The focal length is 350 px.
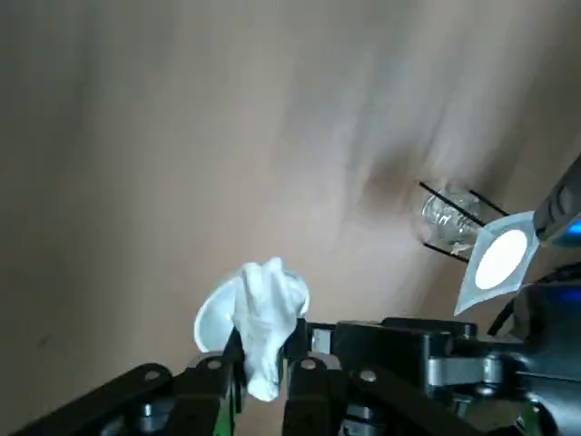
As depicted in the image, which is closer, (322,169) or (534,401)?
(534,401)

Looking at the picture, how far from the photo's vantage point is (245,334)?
13.3 cm

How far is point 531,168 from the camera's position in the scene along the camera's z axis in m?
0.58

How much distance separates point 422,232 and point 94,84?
0.46m

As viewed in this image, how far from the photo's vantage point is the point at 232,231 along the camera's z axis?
0.40 metres

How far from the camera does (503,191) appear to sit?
0.58m

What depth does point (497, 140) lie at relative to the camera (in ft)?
1.71

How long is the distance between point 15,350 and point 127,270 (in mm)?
134

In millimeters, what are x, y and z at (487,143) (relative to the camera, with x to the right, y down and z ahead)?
(289, -118, 516)

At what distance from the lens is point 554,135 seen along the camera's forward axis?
571 millimetres

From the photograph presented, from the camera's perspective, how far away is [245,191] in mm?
386

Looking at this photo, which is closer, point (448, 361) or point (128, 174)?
point (448, 361)

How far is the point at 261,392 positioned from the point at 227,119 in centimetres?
27.7

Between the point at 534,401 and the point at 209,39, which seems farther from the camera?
the point at 209,39

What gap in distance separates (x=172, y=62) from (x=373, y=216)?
1.023 ft

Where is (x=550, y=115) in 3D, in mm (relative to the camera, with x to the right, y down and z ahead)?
(404, -168, 546)

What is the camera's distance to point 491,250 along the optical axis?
430mm
